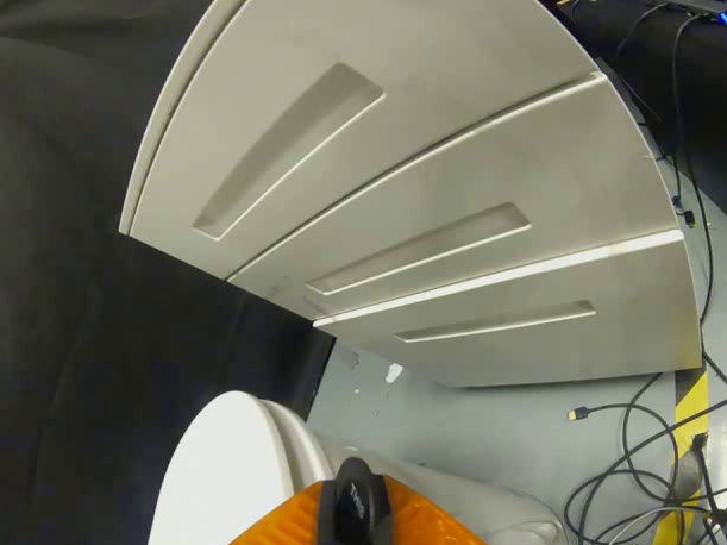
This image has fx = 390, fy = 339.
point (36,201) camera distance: 63.6 cm
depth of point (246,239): 33.6 cm
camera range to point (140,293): 80.2 cm
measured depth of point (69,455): 62.5 cm
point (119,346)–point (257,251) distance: 64.7 cm
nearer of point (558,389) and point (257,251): point (257,251)
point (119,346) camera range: 75.7 cm
